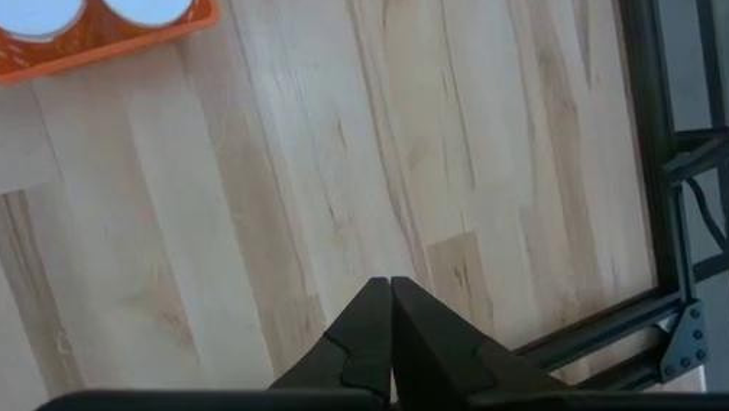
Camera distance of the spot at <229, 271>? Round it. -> 30cm, roughly.
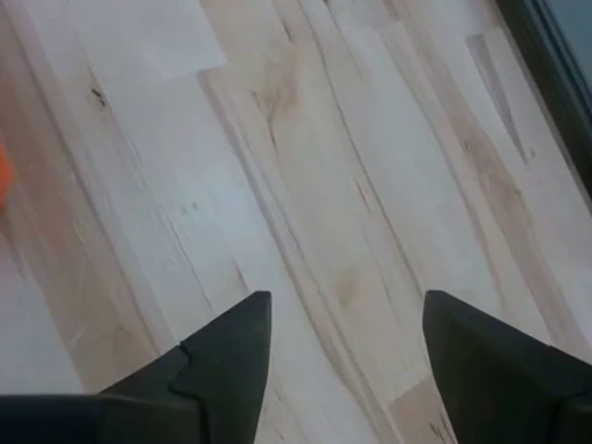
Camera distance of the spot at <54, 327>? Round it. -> 20cm, roughly.
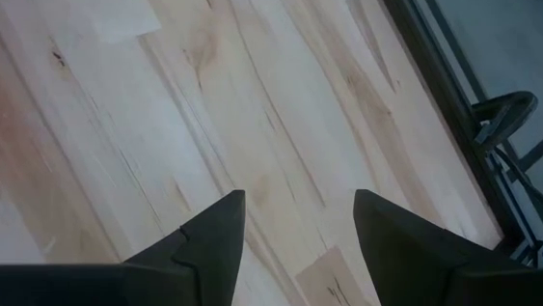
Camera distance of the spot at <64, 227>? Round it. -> 19cm, roughly.
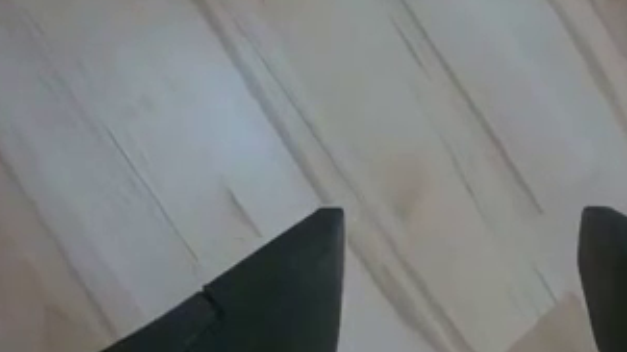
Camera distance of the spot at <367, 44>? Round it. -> 25cm, roughly.
